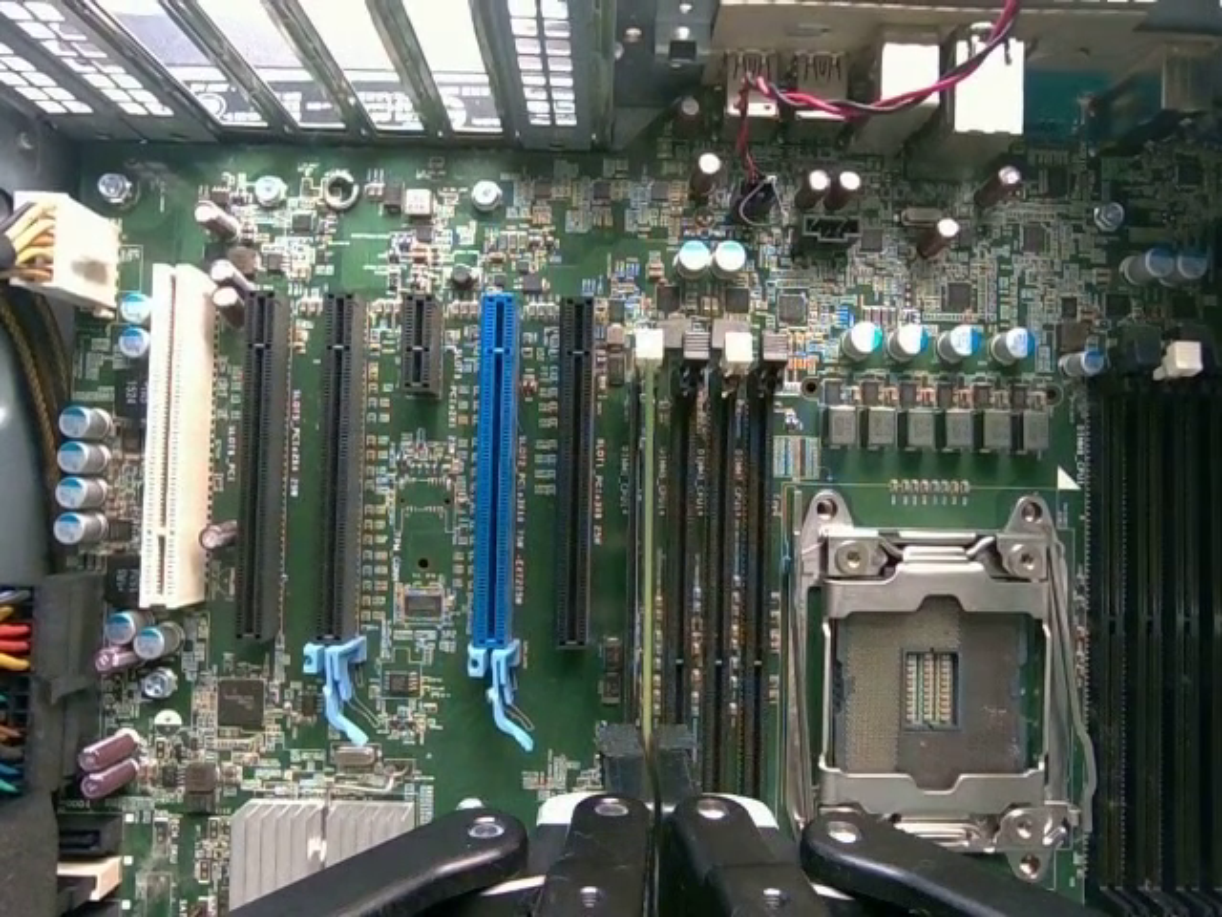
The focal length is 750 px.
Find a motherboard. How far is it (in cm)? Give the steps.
Pixel: (482, 459)
Opposite edges: (56, 528), (1088, 508)
Size in the image = √((1088 - 56)² + (528 - 508)²) = 1032 px
True size ≈ 27.4 cm
Distance = focal length × true size / size in the image = 750 × 27.4 / 1032 = 19.9 cm
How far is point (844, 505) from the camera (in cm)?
20.2
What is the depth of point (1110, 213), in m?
0.207
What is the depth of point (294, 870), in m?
0.188
